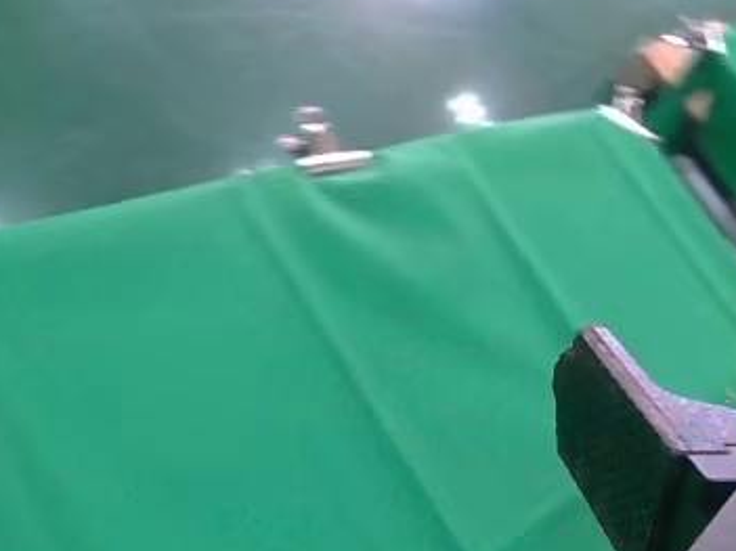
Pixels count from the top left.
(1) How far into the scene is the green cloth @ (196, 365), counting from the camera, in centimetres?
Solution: 60.8
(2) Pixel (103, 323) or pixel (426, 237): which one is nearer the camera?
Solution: pixel (103, 323)
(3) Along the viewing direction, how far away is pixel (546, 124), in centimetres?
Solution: 107.9
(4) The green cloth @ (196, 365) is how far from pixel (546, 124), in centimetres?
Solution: 60.8
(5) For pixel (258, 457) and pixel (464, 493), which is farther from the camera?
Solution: pixel (464, 493)
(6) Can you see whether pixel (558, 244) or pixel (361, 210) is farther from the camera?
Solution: pixel (558, 244)
